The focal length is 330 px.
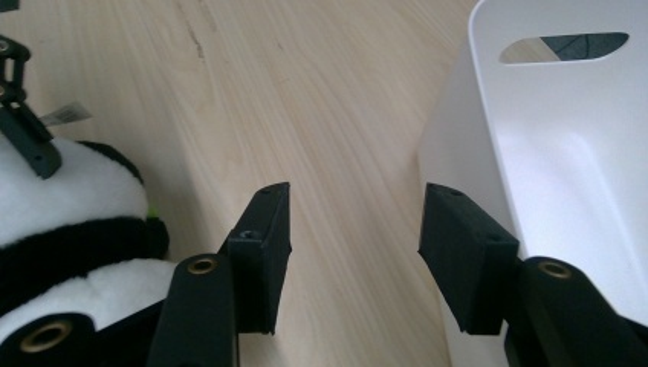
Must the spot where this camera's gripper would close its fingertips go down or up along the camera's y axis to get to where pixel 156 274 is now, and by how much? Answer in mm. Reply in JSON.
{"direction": "down", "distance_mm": 47}

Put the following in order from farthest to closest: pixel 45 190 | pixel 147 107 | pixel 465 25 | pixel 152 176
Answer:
pixel 465 25 > pixel 147 107 > pixel 152 176 > pixel 45 190

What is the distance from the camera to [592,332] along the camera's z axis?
5.1cm

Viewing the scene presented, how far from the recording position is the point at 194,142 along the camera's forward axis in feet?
1.04

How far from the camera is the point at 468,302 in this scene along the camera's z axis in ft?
0.25

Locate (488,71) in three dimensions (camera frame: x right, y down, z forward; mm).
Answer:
(118, -81, 238)

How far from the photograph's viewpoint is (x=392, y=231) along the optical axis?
281 millimetres

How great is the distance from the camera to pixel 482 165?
16.1 centimetres

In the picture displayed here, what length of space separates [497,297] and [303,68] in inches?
12.47

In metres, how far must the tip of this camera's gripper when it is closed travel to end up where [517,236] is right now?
0.06

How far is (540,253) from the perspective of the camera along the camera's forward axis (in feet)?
0.89

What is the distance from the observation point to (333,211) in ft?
0.95

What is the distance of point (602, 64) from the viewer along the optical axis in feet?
0.82

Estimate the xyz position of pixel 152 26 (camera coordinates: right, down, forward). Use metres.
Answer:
(-0.194, -0.177, 0.372)

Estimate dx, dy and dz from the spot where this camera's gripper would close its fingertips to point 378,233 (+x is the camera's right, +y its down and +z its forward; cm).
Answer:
(3.7, 3.5, 16.9)

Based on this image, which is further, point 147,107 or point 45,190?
point 147,107

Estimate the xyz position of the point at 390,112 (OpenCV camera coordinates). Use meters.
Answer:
(0.065, -0.070, 0.325)

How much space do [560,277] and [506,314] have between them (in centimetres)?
1.5

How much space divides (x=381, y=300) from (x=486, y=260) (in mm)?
207

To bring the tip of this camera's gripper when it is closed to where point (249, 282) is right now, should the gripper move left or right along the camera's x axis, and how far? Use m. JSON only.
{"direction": "left", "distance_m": 0.025}

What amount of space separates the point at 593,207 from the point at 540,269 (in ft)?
0.95

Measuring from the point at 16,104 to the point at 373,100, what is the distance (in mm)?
266

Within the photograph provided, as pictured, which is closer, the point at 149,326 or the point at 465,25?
the point at 149,326

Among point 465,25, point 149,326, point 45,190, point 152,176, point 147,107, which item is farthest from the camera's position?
point 465,25

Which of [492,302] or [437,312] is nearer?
[492,302]

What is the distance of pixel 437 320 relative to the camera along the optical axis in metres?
0.26

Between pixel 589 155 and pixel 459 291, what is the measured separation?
1.013 feet
